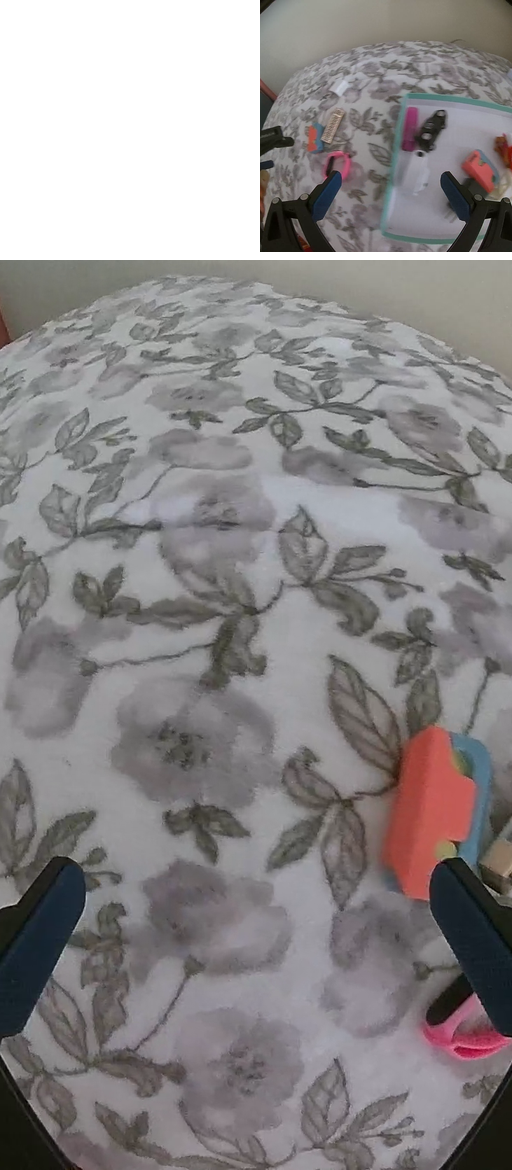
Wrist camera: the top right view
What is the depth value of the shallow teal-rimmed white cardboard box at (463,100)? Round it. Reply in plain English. From the lens, the shallow teal-rimmed white cardboard box at (463,100) is about 18 cm away.
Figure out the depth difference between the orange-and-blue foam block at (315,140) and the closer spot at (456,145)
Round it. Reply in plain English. Relative to the camera, the orange-and-blue foam block at (315,140) is deeper than the spot at (456,145) by 6 cm.
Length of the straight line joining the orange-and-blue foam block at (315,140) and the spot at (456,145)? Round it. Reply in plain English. The distance from the orange-and-blue foam block at (315,140) to the spot at (456,145) is 28 cm.
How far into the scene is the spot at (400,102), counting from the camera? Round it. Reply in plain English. The spot at (400,102) has a depth from the camera of 24 cm.
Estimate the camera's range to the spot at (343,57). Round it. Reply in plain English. The z-distance from the camera to the spot at (343,57) is 43 cm.
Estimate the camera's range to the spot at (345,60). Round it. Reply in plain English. Seen from the camera, the spot at (345,60) lies at a depth of 41 cm.
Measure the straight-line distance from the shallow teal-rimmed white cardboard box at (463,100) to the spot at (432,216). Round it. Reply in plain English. The segment joining the shallow teal-rimmed white cardboard box at (463,100) and the spot at (432,216) has a length of 20 cm.
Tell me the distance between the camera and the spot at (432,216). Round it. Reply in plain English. The estimated depth of the spot at (432,216) from the camera is 13 cm.
